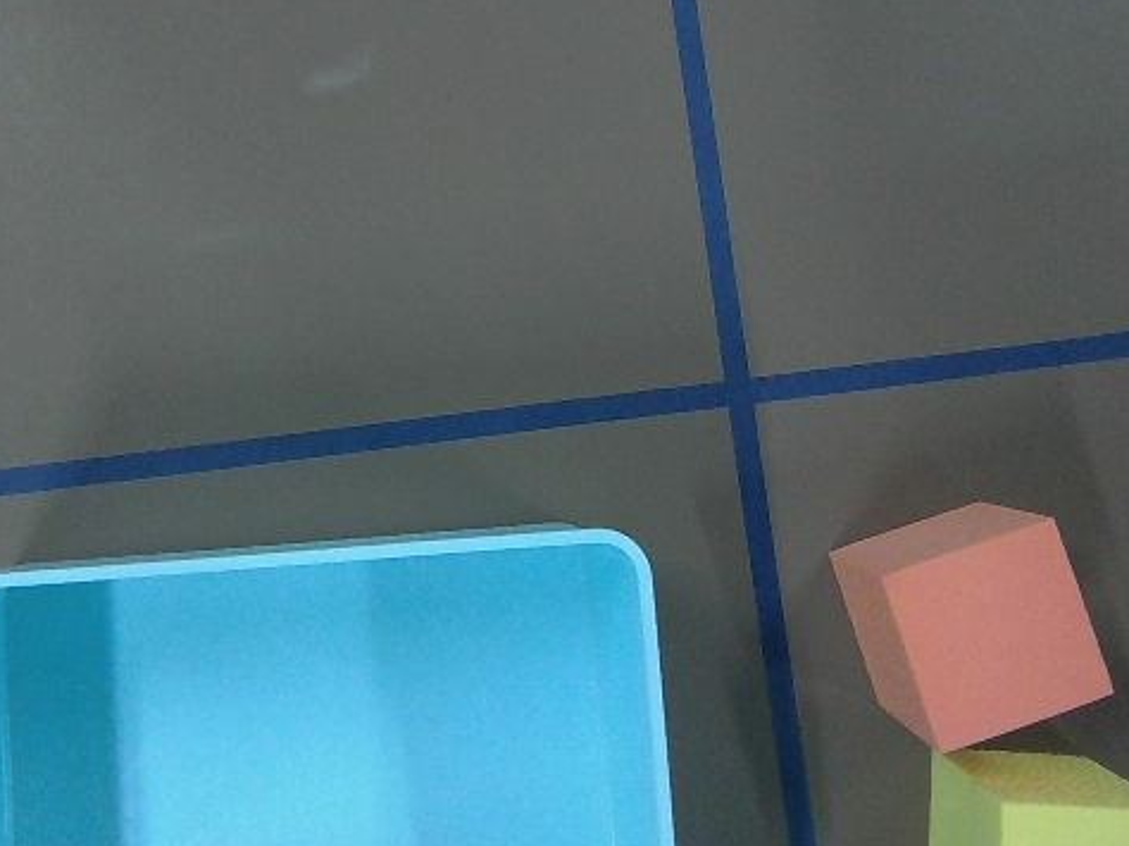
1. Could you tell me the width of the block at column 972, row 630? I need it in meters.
0.078 m.
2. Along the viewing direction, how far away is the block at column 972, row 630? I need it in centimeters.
36.5 cm.
